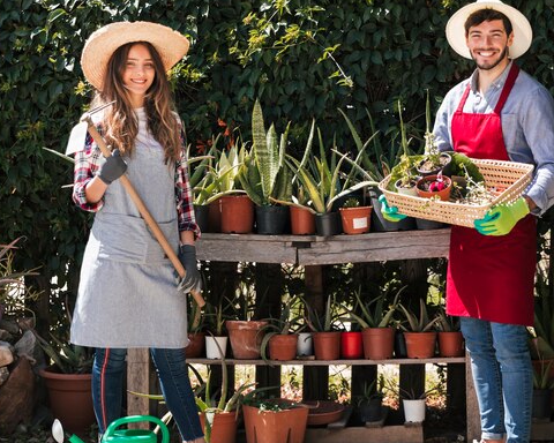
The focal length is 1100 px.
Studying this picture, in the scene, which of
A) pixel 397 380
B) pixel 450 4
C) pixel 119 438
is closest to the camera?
pixel 119 438

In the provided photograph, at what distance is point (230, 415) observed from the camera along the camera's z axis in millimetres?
4951

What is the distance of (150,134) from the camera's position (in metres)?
4.45

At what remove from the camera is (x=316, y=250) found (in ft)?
16.3

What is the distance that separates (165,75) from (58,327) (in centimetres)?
206

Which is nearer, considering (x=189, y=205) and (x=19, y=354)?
(x=189, y=205)

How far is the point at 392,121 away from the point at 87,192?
1.71 meters

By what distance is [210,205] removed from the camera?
5.03m

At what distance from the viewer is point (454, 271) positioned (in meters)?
4.55

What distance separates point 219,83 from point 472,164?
165 centimetres

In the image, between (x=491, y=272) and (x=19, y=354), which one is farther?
(x=19, y=354)

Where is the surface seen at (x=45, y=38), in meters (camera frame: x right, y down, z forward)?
(-1.17, -0.93, 5.60)

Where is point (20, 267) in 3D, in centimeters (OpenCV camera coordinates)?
(-139, 25, 599)

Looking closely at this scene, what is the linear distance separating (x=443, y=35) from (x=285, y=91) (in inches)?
31.9

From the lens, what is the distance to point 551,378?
5.18m

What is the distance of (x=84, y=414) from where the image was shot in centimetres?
551

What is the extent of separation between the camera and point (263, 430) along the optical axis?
4845mm

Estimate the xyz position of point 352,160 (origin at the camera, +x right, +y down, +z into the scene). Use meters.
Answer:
(0.36, -0.29, 5.15)

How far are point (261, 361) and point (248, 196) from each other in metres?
0.77

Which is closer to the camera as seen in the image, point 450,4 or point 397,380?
point 450,4

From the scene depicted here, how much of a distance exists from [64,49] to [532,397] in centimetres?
286

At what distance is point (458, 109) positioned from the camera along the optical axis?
4502mm

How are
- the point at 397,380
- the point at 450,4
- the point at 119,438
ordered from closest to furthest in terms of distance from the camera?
the point at 119,438 → the point at 450,4 → the point at 397,380
